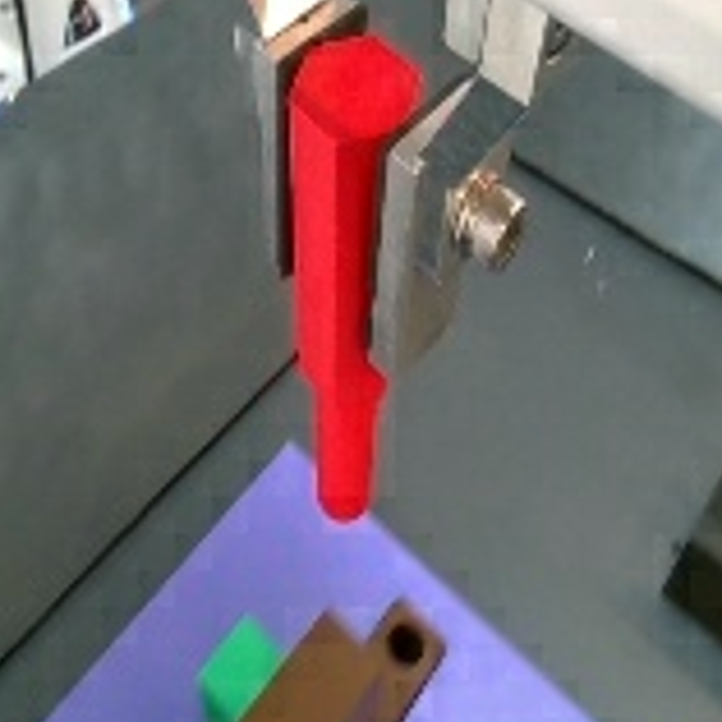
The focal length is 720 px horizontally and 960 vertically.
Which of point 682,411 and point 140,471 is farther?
point 682,411

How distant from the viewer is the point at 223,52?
20.48 inches

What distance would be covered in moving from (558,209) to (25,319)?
452 millimetres

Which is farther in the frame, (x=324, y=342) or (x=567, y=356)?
(x=567, y=356)

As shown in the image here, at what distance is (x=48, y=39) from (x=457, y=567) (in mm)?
438

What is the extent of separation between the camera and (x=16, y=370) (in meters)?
0.42

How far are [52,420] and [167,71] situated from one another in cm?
19.5

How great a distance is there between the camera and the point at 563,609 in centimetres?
44.7

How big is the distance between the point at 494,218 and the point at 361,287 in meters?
0.04

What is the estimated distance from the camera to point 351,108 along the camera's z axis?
0.12 m

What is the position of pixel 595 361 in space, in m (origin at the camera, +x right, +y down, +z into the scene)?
(0.177, 0.001, 0.562)

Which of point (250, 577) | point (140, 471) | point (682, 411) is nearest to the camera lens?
point (250, 577)

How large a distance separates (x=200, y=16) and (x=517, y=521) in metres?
0.34

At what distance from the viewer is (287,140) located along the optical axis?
135mm

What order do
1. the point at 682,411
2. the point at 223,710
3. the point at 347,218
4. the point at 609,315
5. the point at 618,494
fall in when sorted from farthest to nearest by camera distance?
1. the point at 609,315
2. the point at 682,411
3. the point at 618,494
4. the point at 223,710
5. the point at 347,218

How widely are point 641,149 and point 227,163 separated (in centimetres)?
35.8

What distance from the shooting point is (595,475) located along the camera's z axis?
50.3cm

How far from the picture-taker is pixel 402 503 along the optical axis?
482 mm

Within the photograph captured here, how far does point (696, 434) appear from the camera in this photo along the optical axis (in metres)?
0.53

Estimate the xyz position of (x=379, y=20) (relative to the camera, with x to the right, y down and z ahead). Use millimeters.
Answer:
(14, -204, 595)

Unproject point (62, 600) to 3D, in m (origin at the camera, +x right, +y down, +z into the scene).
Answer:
(-0.186, 0.112, 0.429)

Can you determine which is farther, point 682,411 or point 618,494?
point 682,411

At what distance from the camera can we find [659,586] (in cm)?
45.9
